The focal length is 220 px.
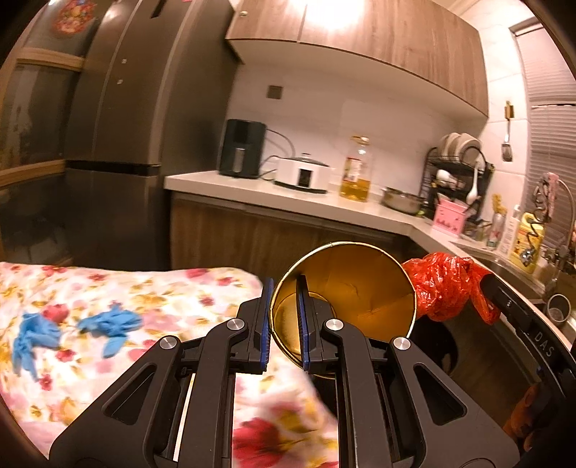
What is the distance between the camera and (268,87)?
1.15m

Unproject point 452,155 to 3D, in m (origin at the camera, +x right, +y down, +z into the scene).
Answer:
(0.911, -0.403, 0.891)

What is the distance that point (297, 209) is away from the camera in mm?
769

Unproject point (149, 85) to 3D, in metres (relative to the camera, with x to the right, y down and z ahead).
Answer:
(-0.492, -0.518, 0.547)

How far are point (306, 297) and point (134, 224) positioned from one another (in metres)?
0.86

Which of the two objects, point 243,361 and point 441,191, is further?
point 441,191

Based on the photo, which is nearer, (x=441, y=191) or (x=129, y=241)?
(x=129, y=241)

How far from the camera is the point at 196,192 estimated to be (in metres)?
0.78

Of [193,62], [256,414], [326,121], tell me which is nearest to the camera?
[256,414]

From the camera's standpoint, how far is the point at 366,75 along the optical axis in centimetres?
95.7

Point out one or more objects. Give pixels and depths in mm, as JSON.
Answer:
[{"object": "flowered tablecloth", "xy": [107, 288], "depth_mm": 311}, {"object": "red-and-gold can", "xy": [345, 302], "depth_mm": 135}]

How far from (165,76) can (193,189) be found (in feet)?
1.50

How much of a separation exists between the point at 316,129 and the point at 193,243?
0.93m

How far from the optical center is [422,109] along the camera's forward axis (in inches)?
42.50

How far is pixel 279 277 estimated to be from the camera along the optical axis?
2.843 ft

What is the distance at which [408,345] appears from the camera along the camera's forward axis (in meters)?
0.06

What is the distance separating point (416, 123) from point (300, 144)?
0.80 meters

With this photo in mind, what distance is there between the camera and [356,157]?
40.65 inches
